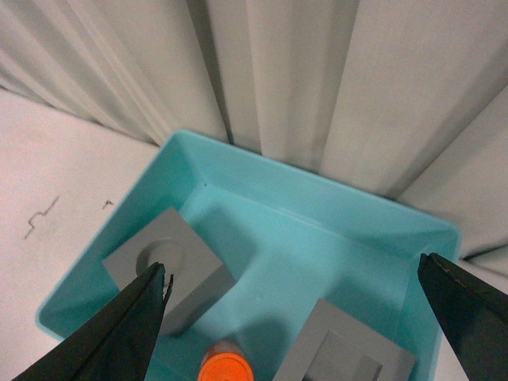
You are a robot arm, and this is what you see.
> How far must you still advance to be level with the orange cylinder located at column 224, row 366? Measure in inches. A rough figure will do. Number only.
3
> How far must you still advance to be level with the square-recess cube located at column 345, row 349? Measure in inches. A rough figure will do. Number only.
4
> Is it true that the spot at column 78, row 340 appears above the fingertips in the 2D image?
No.
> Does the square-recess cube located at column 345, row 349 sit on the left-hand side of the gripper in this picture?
No.
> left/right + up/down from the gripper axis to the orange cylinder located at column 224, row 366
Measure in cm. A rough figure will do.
left 3; down 19
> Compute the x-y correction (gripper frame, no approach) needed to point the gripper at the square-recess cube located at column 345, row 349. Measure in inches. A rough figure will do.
right 3; down 7
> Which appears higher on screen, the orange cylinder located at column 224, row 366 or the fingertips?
The fingertips.
